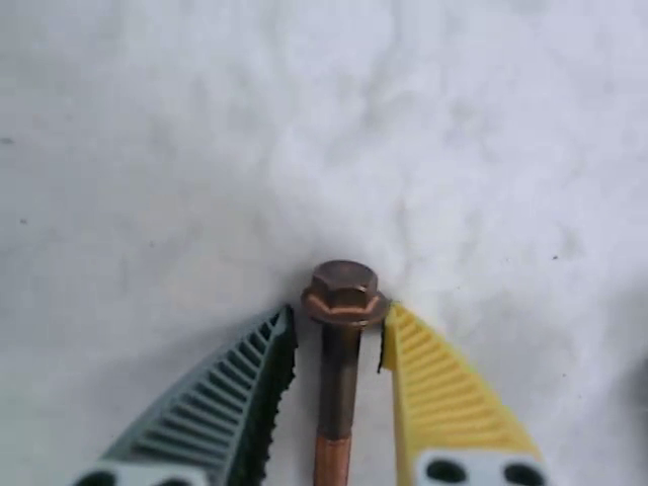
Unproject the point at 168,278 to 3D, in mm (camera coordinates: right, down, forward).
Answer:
(-40, 9, 118)

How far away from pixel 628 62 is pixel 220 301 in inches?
4.78

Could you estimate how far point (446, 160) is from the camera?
116 mm

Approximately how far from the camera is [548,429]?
0.143 metres

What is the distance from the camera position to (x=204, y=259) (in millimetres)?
117

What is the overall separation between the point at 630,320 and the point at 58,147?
6.37 inches

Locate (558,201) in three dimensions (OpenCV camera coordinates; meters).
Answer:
(0.062, -0.012, 0.123)

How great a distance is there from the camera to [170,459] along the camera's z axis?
0.081m

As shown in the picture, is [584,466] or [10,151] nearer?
[10,151]

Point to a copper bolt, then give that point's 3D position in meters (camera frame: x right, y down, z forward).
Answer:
[339,366], at (0.004, 0.030, 0.113)

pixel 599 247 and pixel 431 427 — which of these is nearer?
pixel 431 427

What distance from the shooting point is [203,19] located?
4.07 inches

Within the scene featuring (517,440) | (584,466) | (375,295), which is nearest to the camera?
(517,440)

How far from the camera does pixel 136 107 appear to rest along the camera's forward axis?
0.107 m

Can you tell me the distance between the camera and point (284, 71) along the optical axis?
10.7 cm

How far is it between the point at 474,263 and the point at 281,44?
0.075m

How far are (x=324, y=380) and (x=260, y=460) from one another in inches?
1.15

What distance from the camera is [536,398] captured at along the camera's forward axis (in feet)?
0.456
